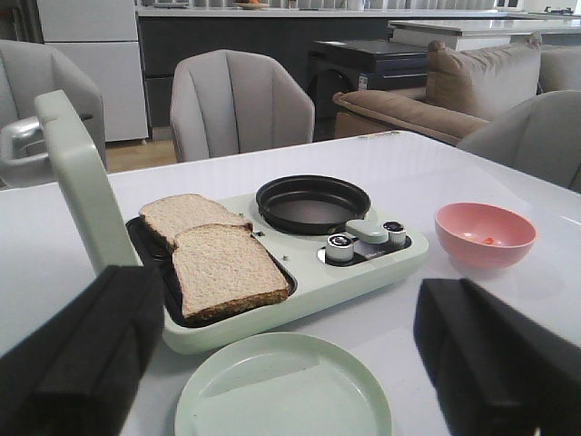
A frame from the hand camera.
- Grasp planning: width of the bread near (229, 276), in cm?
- 10.1cm
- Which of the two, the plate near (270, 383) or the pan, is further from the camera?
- the pan
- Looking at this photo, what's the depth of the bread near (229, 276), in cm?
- 46.4cm
